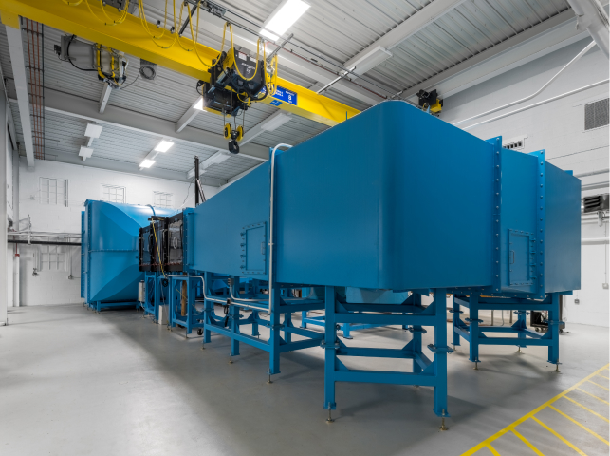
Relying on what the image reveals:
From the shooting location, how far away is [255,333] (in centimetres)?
521

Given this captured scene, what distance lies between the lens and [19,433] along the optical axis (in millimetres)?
2363

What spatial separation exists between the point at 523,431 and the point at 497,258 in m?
1.22

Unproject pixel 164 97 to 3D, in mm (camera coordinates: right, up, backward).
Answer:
(-3188, 2961, -7750)

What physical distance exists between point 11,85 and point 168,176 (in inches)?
246

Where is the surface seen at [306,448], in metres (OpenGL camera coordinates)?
(0.01, -1.38, -2.13)

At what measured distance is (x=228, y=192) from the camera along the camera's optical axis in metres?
4.05

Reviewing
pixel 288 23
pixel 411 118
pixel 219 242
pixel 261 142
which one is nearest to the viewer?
pixel 411 118

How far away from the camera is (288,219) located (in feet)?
9.47

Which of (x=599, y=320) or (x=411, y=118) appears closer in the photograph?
(x=411, y=118)

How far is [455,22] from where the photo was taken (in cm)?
568

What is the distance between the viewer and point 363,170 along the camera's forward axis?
2186mm

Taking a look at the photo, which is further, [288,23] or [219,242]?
[288,23]

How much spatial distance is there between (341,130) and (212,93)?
3.45 meters

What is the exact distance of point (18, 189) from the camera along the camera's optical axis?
10016mm

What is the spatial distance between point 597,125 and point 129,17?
7.52 metres

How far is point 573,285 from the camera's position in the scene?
3.86 metres

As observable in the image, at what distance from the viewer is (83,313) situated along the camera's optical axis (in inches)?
318

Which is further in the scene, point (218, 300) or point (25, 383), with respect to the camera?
point (218, 300)

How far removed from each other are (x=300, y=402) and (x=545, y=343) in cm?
291

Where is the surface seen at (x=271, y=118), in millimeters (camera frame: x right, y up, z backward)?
(-839, 2768, -8625)

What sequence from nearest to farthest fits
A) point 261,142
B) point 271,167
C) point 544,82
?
point 271,167
point 544,82
point 261,142

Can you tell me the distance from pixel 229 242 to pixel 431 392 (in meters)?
2.56
